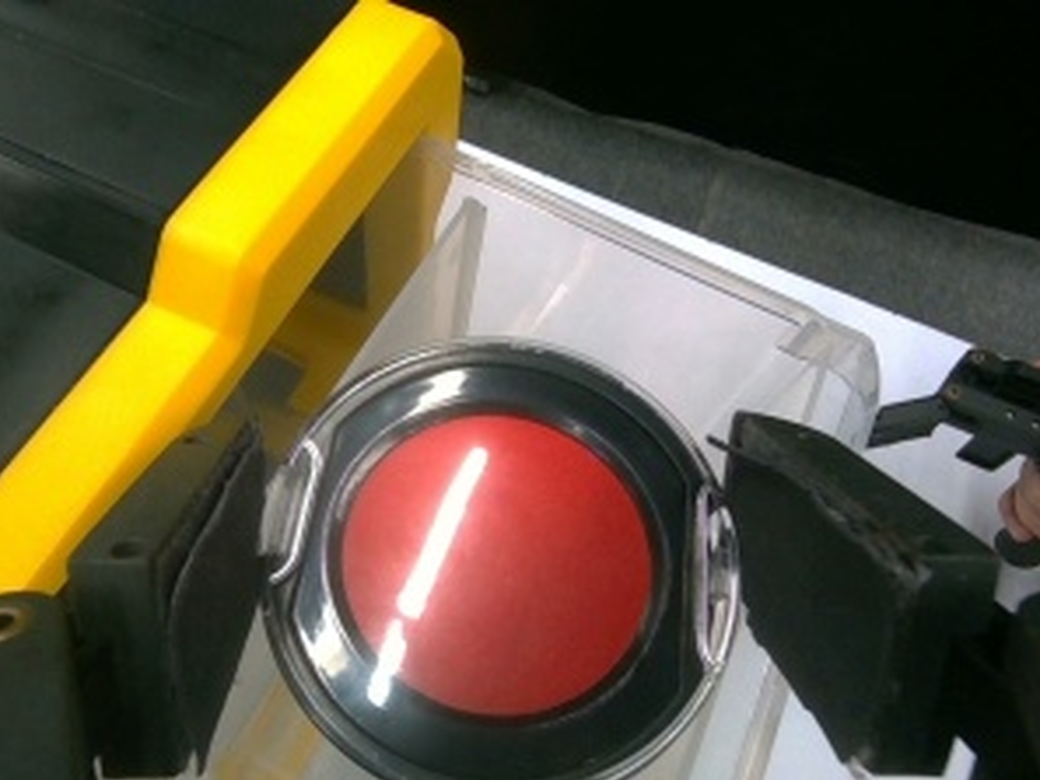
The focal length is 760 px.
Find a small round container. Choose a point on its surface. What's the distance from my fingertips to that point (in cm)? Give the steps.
Where the fingertips would meet: at (486, 469), depth ≈ 11.4 cm
Small round container: at (495, 568), depth ≈ 8.3 cm
Forward = object depth - fingertip depth = 8.3 - 11.4 = -3.1 cm
Right of the fingertips ≈ -0.2 cm
Down from the fingertips ≈ 0.9 cm
Total distance = √(forward² + right² + down²) = √((-3.1)² + (-0.2)² + 0.9²) = 3.2 cm
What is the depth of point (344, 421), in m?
0.09
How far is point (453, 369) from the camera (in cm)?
9.2
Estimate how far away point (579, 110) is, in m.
1.60
